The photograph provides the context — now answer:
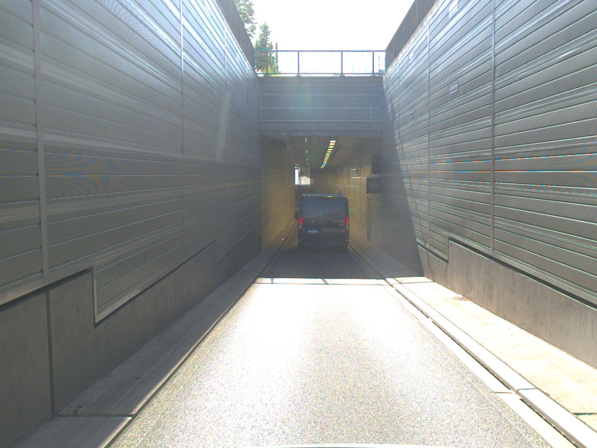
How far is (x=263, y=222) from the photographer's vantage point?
24.8 metres

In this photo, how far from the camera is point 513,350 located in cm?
682

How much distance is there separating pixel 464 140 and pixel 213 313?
18.3 ft

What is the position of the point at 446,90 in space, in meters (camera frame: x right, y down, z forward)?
(3.13, -2.69, 12.57)

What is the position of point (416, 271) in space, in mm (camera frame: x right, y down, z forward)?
(3128, 1207, 15911)

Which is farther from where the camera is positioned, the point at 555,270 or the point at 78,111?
the point at 555,270

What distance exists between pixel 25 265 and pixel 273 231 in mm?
26901

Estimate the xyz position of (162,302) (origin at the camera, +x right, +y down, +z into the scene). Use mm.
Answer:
(-1767, 979, 7947)

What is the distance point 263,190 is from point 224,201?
11.0 meters

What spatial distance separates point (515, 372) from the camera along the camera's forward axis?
19.5 feet

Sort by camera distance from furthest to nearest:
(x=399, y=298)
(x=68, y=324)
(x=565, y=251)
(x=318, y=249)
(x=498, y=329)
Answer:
1. (x=318, y=249)
2. (x=399, y=298)
3. (x=498, y=329)
4. (x=565, y=251)
5. (x=68, y=324)

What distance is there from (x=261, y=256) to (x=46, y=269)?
16059 millimetres

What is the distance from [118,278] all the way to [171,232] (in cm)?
240

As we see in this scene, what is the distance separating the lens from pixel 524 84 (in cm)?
803

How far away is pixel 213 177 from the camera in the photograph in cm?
1217

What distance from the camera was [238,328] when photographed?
27.1 ft

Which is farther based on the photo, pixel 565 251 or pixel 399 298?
pixel 399 298

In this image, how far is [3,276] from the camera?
3.86 meters

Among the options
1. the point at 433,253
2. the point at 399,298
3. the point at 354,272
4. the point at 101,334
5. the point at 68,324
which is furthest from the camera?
the point at 354,272

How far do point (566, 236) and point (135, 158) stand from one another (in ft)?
16.3

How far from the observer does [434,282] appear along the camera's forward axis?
13.6m

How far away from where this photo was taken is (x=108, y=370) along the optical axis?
5848 millimetres

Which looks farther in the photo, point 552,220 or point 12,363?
point 552,220
